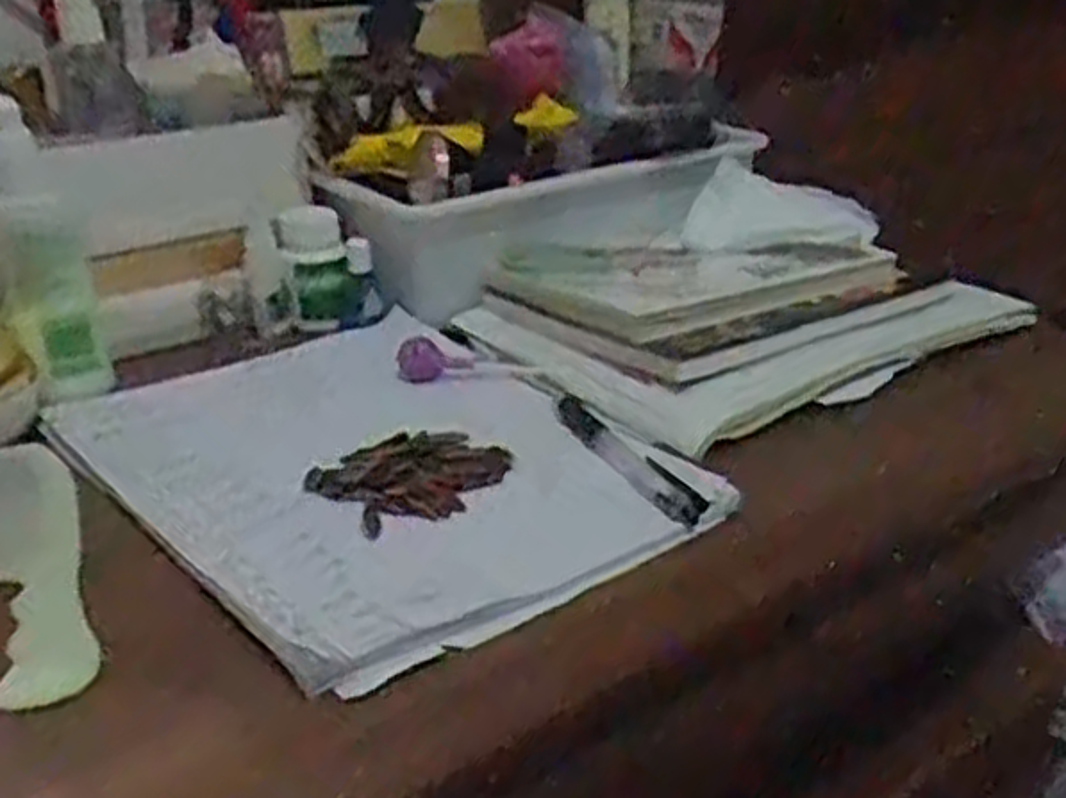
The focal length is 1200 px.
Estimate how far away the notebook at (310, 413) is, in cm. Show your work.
Opposite edges: (42, 427), (737, 502)
True size ~ 33.3 cm
Size in pixels = sqrt((737 - 42)**2 + (502 - 427)**2) = 699 px
Depth = focal length * true size / size in pixels = 1200 * 33.3 / 699 = 57.2 cm
